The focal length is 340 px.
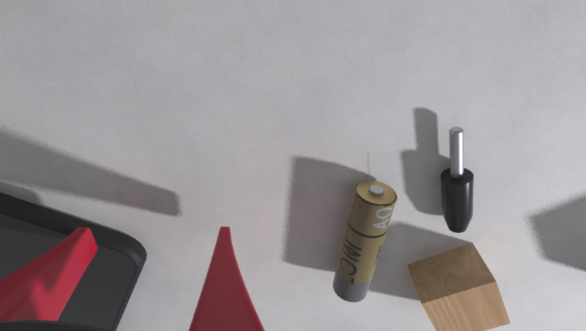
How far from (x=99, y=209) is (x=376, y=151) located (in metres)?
0.104

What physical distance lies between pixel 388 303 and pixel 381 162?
0.079m

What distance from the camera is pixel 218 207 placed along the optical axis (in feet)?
0.411

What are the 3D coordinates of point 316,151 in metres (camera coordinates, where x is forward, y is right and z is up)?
(0.112, 0.008, 0.005)

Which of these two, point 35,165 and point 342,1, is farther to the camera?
point 35,165

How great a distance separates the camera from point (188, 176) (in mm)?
117

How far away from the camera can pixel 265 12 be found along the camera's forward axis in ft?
0.292

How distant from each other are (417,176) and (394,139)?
0.060 feet

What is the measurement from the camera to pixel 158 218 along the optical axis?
0.128m

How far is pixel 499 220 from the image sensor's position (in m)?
0.129

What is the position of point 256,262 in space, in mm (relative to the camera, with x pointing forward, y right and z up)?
(141, -16, -41)

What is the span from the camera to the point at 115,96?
0.333 feet

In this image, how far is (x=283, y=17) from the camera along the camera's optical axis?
0.090 metres

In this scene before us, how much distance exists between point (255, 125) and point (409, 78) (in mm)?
49

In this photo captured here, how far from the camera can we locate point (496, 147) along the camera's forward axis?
112 mm

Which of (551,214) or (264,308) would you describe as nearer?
(551,214)

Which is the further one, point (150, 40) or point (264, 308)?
point (264, 308)
